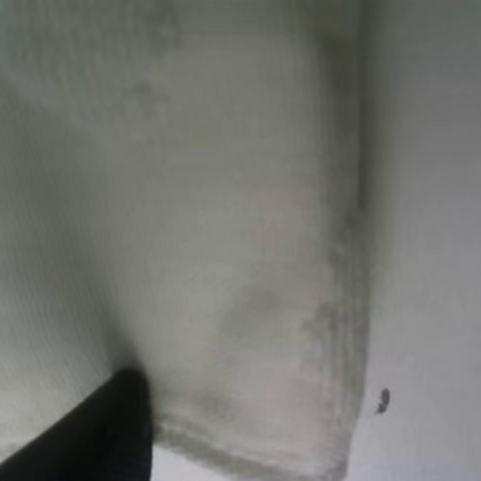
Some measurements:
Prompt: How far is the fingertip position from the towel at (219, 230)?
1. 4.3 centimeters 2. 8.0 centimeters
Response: 1

